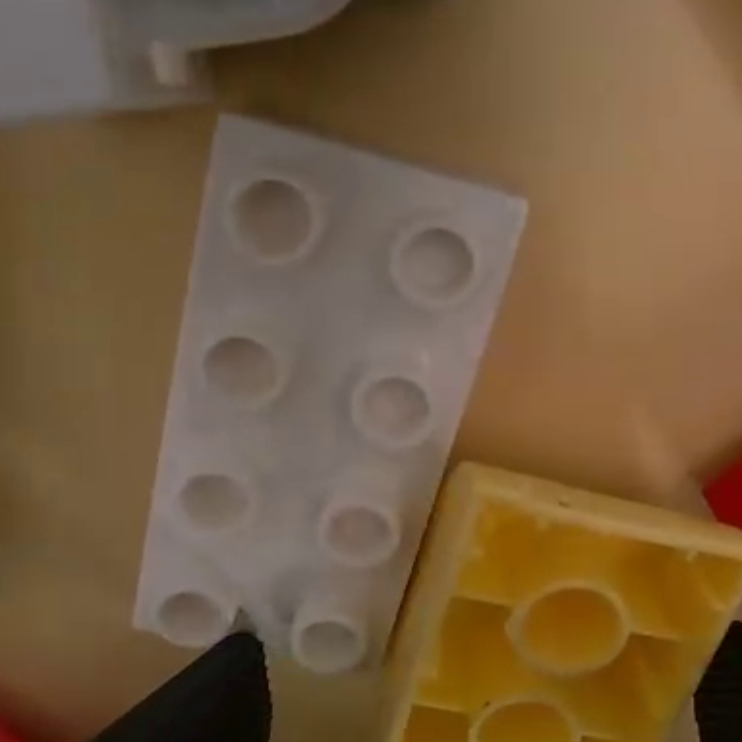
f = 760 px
Query: Which direction, left or right from the camera's perspective, does the white block at pixel (312, 379) travel if someone pushes it directly toward the yellow block at pixel (528, 735)?
(1) right
(2) left
Result: 1
Query: If you convert top-origin pixel y to y-up coordinates using y' = height - y, which has the larger y', the yellow block at pixel (528, 735) or the white block at pixel (312, 379)?
(1) the yellow block
(2) the white block
Result: 2
Query: Working rightmost-first in the camera view, which should be grasped before the other, the yellow block at pixel (528, 735) or the white block at pixel (312, 379)?
(1) the yellow block
(2) the white block
Result: 1
Query: Treating the image as a 2D array with row 0 at the bottom, is the yellow block at pixel (528, 735) in a higher-numbered row than the white block at pixel (312, 379)?
(1) yes
(2) no
Result: 2
